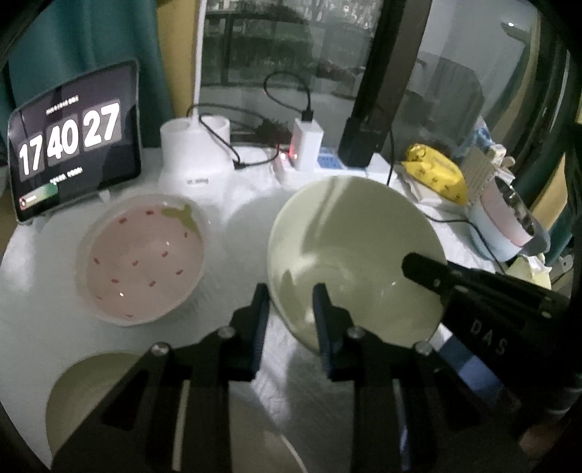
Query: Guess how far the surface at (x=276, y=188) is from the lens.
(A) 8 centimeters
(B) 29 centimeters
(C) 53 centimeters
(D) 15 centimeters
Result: B
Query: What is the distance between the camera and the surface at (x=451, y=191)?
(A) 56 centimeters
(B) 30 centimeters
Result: B
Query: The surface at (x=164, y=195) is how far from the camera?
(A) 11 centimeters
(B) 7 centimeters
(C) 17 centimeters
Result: C
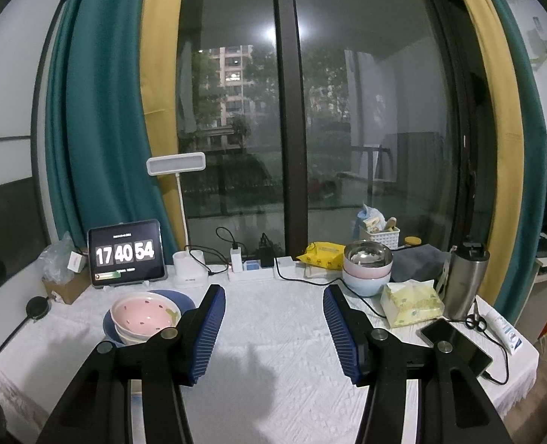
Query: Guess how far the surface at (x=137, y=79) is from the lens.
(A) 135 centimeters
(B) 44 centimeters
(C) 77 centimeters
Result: B
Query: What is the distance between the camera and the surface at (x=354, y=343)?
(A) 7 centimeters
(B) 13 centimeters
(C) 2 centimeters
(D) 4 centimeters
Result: A
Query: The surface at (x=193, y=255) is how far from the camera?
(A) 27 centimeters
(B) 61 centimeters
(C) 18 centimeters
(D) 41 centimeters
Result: B
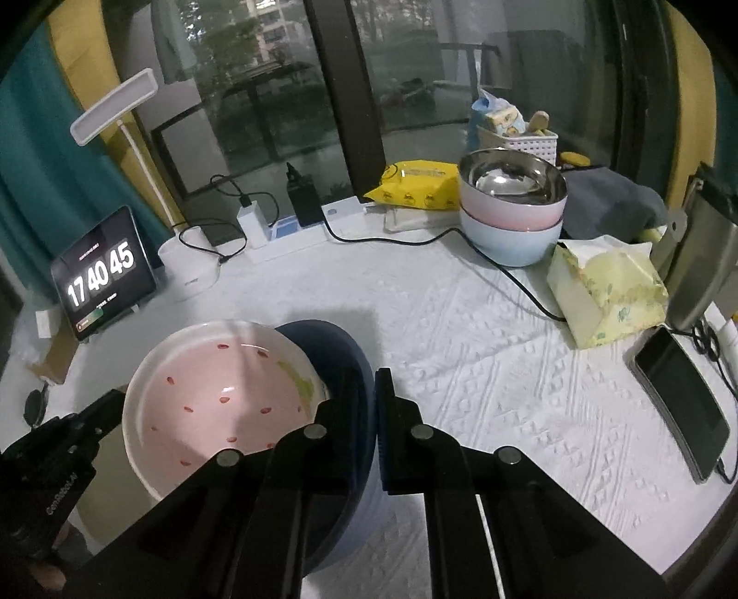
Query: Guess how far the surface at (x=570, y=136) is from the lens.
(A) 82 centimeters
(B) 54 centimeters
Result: B
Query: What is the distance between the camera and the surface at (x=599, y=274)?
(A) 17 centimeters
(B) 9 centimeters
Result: A
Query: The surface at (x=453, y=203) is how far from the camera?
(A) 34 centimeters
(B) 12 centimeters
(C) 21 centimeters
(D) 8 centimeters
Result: A
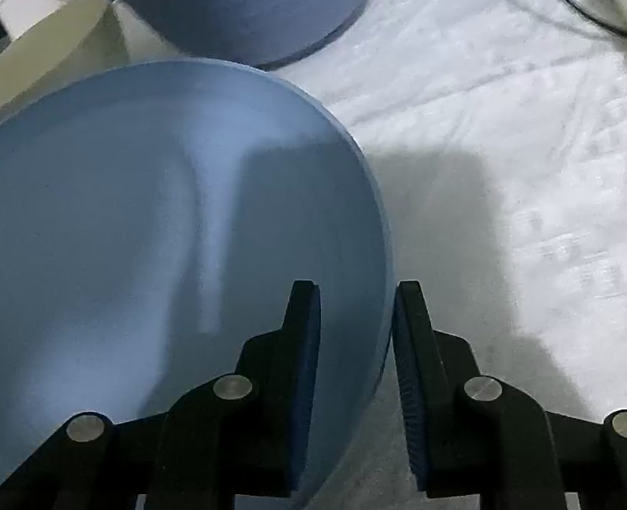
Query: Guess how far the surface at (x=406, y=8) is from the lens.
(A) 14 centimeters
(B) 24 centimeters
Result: B
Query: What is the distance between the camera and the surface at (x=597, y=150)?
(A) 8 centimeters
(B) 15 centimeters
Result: B
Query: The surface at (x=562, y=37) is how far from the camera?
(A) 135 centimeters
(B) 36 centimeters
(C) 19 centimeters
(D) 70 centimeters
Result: C
